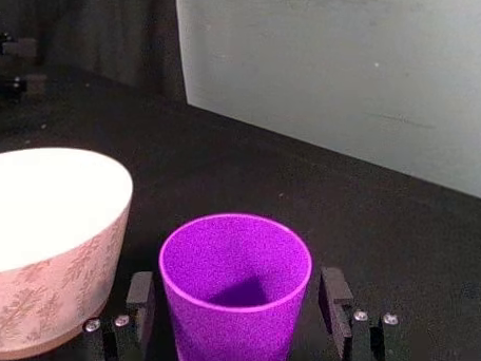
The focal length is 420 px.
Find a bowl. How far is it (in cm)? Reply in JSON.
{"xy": [10, 289], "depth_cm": 18.1}
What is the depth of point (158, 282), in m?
0.28
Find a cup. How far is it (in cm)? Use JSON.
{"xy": [235, 282], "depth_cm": 22.0}
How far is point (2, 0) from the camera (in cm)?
81.3
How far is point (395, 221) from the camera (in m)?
0.35
